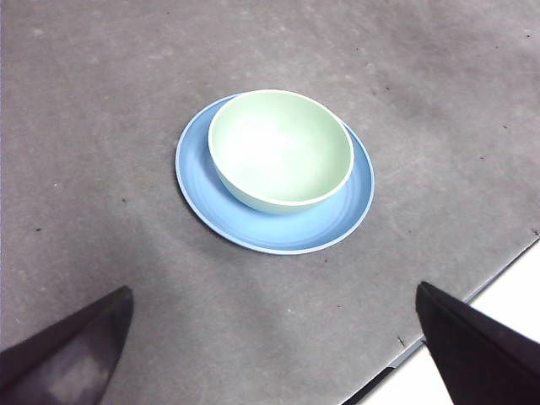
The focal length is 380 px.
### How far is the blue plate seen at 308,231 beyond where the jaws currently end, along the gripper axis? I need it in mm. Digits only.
233

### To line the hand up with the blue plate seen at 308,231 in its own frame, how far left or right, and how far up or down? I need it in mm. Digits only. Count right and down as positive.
[30, 85]

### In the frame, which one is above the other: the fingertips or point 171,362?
The fingertips.

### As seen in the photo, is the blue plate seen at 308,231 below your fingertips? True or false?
False.

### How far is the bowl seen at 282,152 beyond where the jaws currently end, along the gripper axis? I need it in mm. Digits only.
310

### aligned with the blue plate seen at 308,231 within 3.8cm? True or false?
False.

